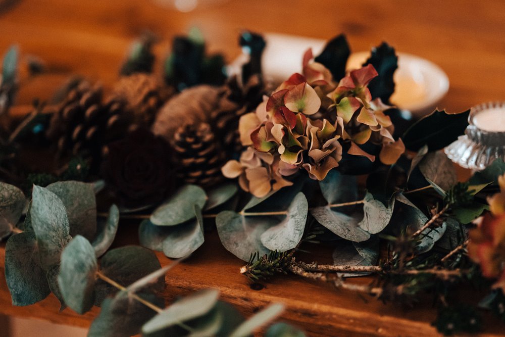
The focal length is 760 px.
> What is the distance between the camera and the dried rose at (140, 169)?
It's about 55.1 cm away.
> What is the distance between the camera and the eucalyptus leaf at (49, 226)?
It's about 48.1 cm away.
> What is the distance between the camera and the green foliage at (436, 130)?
It's about 51.6 cm away.
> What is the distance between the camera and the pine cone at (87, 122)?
It's about 59.3 cm away.
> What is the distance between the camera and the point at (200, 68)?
It's about 71.2 cm away.
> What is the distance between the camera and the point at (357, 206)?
It's about 51.7 cm away.
